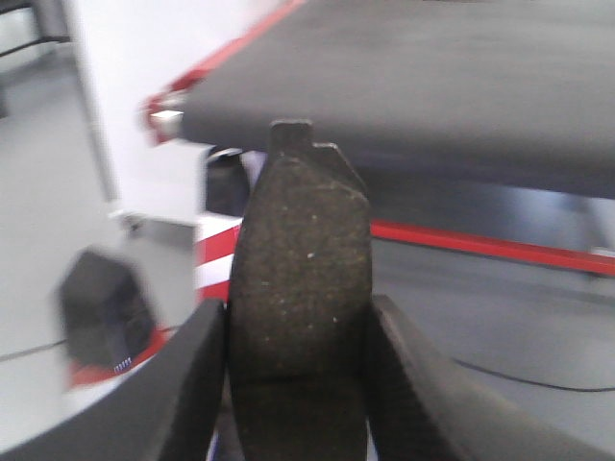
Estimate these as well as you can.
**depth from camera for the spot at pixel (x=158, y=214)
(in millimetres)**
1812

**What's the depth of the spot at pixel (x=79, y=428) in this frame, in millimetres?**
68

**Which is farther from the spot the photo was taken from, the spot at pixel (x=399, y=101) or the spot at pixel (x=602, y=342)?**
spot at pixel (x=602, y=342)

